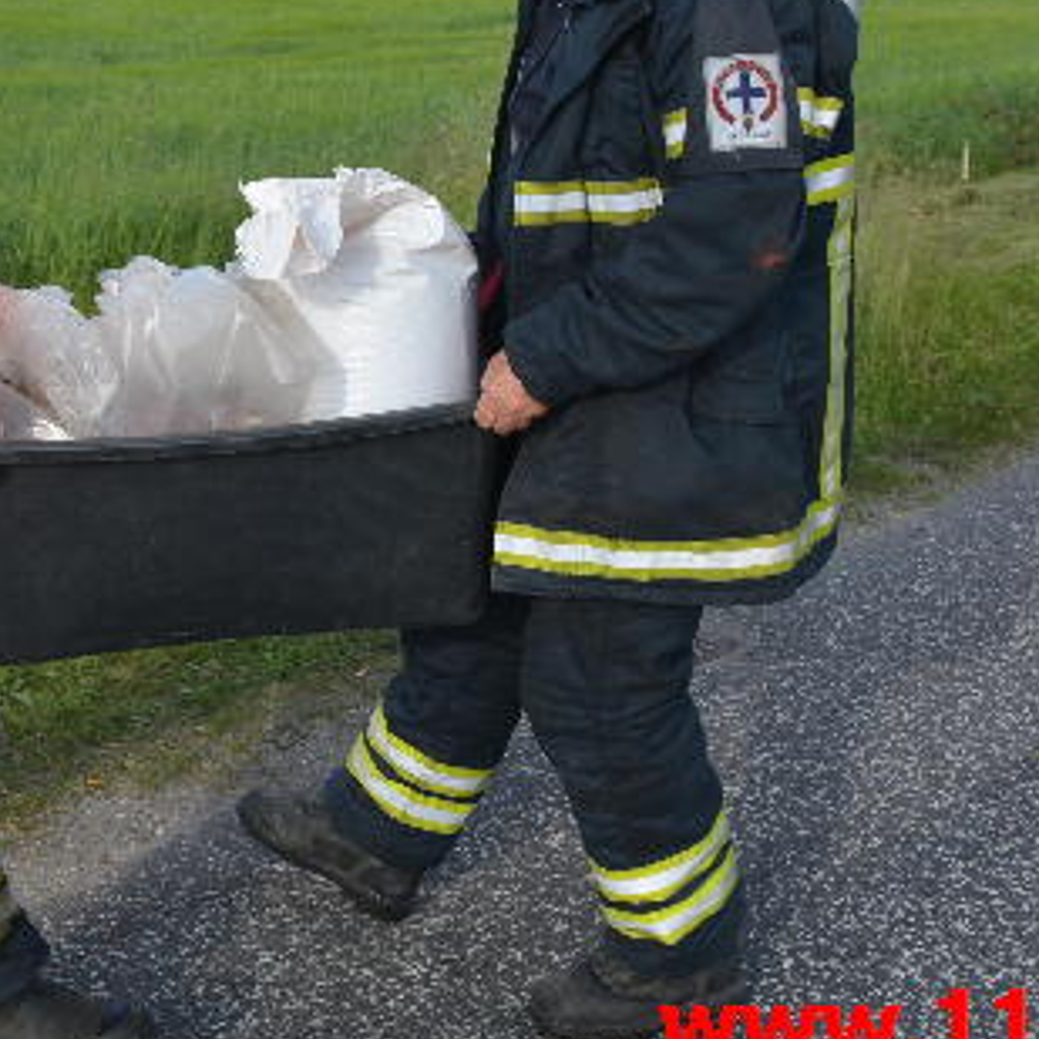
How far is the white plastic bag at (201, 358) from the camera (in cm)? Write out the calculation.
Opposite edges: (106, 347), (295, 347)
True size ≈ 26.5 cm
Apparent size = 295 − 106 = 189 px
Focal length ≈ 1960 px
Depth = focal length × true size / apparent size = 1960 × 26.5 / 189 = 274.8 cm
